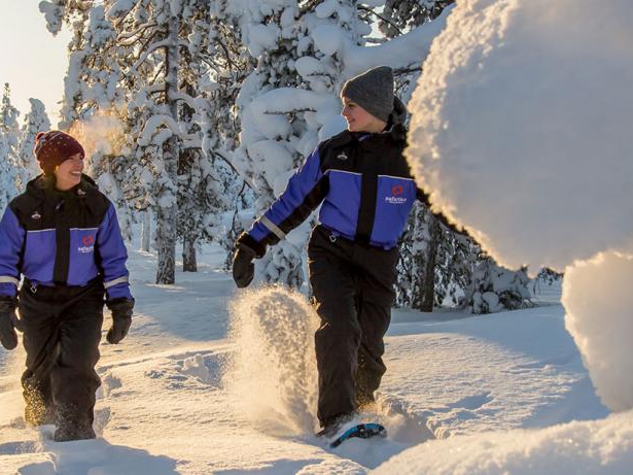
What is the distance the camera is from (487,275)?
13.1 m

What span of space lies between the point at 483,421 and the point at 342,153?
161 cm

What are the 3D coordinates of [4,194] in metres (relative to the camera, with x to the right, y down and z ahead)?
(-21.65, -3.01, 54.13)

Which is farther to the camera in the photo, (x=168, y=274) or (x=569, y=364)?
(x=168, y=274)

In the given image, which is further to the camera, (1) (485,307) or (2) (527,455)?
(1) (485,307)

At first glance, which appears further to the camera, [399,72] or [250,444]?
[399,72]

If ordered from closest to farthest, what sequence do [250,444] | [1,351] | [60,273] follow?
[250,444] → [60,273] → [1,351]

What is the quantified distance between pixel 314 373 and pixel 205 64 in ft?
49.2

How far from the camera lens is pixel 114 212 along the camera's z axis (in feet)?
17.4

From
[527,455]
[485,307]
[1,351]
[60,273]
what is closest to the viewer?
[527,455]

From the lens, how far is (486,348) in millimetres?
5922

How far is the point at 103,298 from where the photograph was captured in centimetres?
512

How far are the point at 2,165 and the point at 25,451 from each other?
182 ft

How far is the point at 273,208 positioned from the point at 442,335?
2613 mm

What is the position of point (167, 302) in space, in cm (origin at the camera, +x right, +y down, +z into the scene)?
(-253, 110, 1345)

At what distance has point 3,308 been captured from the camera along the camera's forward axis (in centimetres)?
482

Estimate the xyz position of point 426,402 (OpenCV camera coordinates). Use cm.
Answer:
(64, 96, 477)

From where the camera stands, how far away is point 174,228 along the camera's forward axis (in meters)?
18.4

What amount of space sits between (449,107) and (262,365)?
4.67m

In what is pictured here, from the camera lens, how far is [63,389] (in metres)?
4.76

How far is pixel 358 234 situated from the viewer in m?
4.57

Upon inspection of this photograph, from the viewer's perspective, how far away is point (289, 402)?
520 cm

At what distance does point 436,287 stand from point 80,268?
34.2 feet
